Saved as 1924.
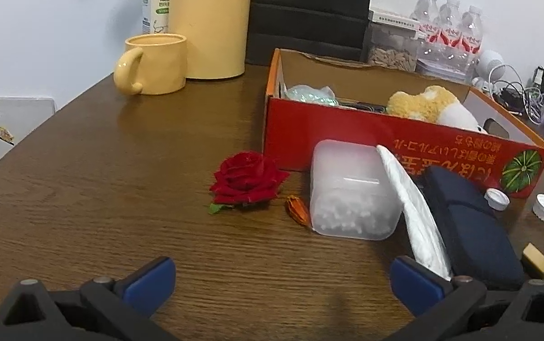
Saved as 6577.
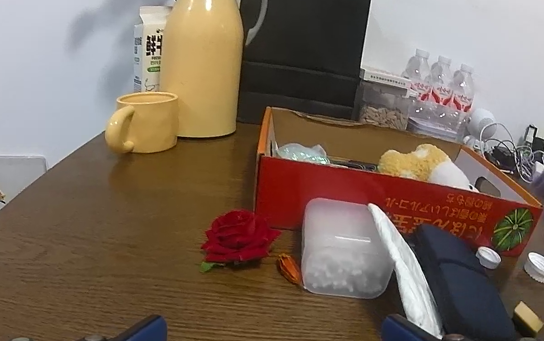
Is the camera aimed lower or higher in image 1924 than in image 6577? Lower
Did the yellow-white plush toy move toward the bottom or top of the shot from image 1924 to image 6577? Bottom
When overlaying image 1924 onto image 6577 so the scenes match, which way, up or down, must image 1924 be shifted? Down
